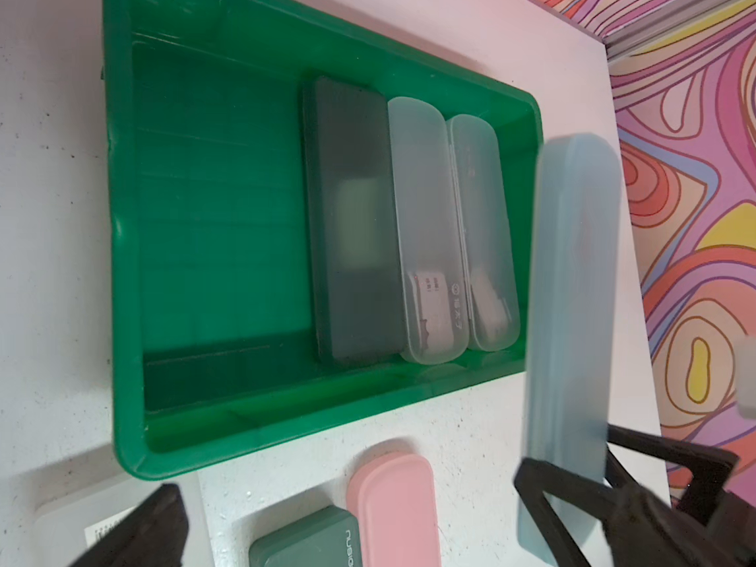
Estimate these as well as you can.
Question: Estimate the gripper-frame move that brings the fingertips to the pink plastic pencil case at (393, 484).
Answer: left by 0.1 in, then down by 8.0 in, then forward by 6.4 in

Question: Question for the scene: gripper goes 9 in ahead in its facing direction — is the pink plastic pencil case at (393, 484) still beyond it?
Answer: no

